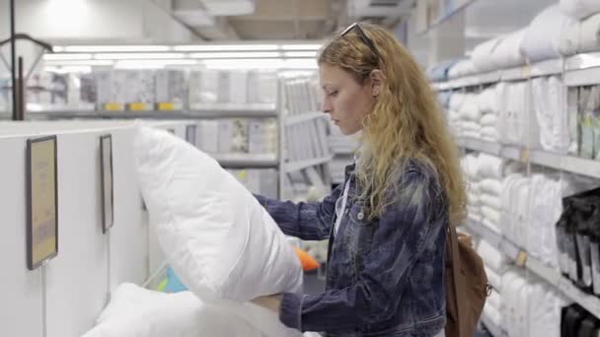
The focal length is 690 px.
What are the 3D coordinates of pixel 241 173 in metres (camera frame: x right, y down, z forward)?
(-0.48, 0.04, 5.70)

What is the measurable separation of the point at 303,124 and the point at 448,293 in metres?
4.81

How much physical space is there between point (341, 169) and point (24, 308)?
5.83 meters

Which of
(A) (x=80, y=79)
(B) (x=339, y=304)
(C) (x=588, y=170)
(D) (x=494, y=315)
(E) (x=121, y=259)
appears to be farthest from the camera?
(A) (x=80, y=79)

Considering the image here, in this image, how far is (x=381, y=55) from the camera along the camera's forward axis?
153cm

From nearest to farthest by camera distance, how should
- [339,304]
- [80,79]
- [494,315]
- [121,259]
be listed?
[339,304]
[121,259]
[494,315]
[80,79]

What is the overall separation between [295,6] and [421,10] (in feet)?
17.5

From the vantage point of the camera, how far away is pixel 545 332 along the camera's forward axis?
3.10m

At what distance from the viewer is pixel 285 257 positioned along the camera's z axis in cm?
157

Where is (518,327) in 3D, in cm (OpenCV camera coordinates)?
(108, 79, 341)

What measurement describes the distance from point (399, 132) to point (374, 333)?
437 mm

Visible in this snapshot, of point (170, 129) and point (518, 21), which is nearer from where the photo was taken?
point (170, 129)

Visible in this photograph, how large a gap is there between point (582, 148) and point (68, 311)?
202 centimetres

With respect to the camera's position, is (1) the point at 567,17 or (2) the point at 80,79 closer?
(1) the point at 567,17

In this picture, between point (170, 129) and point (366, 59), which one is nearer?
point (366, 59)

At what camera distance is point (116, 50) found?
7871 millimetres

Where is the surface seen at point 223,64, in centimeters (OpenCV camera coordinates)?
(-100, -136, 903)

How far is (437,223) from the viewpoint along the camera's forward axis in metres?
1.48

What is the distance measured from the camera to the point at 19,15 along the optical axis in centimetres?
916

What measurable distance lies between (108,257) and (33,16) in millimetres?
8225

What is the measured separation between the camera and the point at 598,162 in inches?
96.8

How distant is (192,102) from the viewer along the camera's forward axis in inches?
229

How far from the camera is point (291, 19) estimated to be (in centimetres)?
1404
